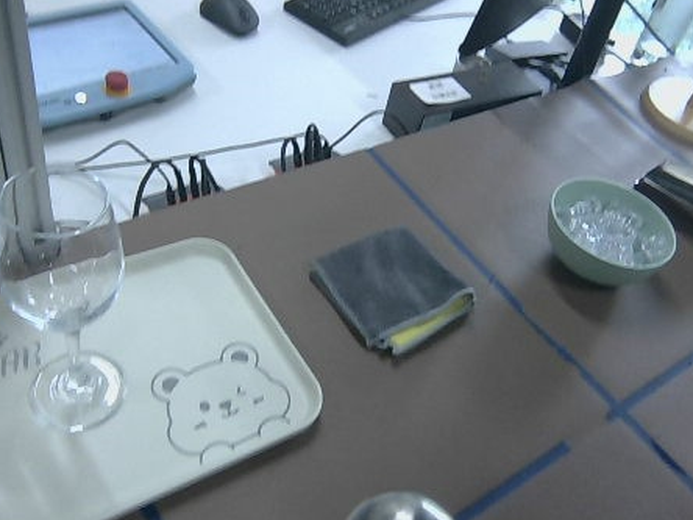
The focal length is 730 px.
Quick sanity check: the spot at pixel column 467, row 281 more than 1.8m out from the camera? no
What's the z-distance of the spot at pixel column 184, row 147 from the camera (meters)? approximately 0.973m
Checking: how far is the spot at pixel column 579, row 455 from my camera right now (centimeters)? approximately 61.4cm
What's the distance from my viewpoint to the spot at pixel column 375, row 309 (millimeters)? approximately 672mm
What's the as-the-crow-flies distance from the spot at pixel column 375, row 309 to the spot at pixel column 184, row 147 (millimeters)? approximately 433mm
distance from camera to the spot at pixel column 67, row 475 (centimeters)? approximately 52.0cm
